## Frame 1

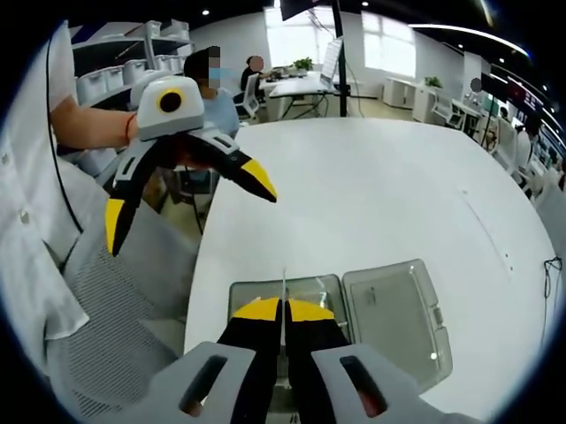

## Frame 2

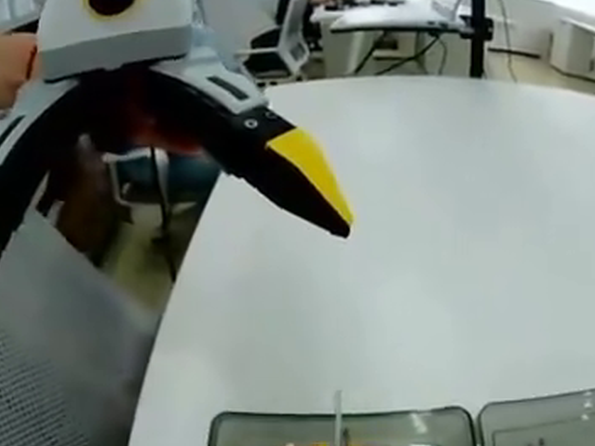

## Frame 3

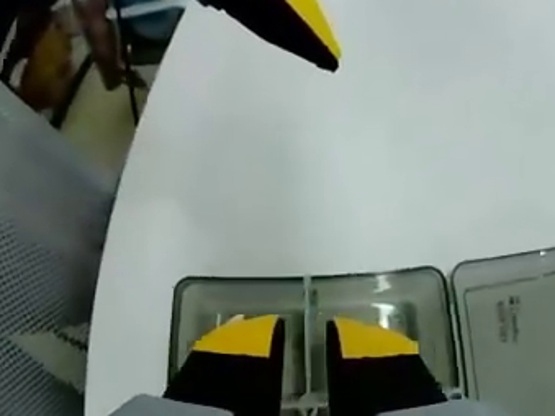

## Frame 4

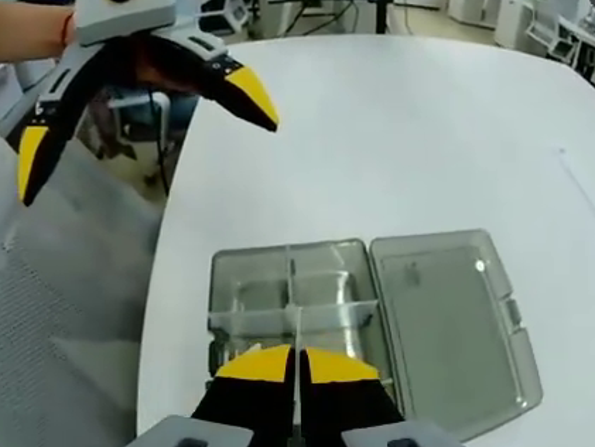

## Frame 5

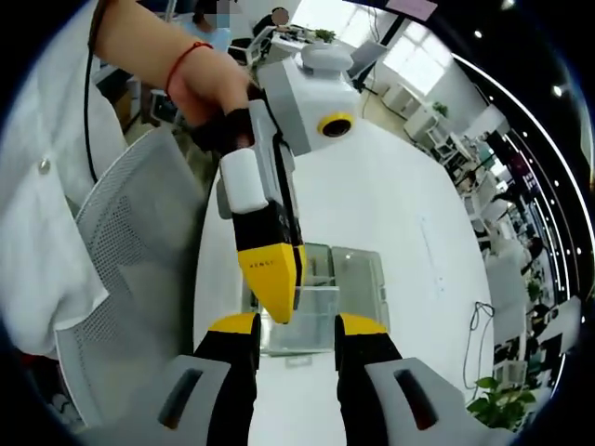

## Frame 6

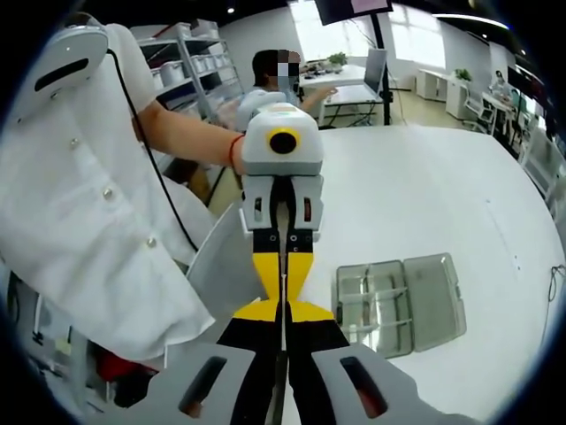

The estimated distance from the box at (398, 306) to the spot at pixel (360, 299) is 7cm.
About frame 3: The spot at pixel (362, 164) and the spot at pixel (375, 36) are 15cm apart.
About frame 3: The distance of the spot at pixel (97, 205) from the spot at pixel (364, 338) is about 21cm.
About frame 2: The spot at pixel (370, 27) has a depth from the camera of 62cm.
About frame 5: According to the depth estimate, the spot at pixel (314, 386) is 23cm from the camera.
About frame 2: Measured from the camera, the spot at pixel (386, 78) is 62cm away.
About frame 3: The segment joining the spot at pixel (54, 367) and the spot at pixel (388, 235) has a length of 23cm.
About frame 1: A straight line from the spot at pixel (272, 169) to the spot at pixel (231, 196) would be 12cm long.
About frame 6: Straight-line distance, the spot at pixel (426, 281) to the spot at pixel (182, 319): 37cm.
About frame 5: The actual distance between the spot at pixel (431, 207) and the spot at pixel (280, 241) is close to 72cm.
